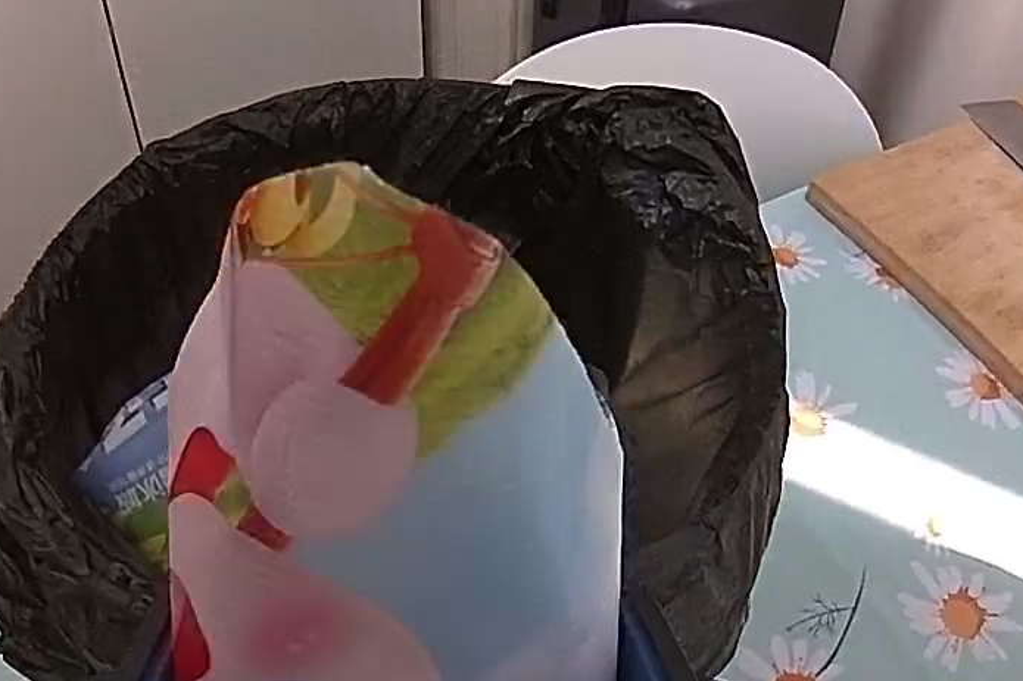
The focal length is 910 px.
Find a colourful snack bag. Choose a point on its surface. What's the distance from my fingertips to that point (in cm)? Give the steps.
Where the fingertips would meet: pixel (398, 614), depth ≈ 13.1 cm
Colourful snack bag: pixel (390, 542), depth ≈ 8.4 cm
Ahead = object depth - fingertip depth = 8.4 - 13.1 = -4.7 cm
Right of the fingertips ≈ -0.1 cm
Down from the fingertips ≈ -1.9 cm
Total distance = √(ahead² + right² + down²) = √((-4.7)² + (-0.1)² + (-1.9)²) = 5.1 cm
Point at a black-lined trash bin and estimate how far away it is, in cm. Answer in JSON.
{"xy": [699, 306], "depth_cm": 29.5}
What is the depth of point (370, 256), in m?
0.08
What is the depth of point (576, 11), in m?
1.15
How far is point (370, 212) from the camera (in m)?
0.08
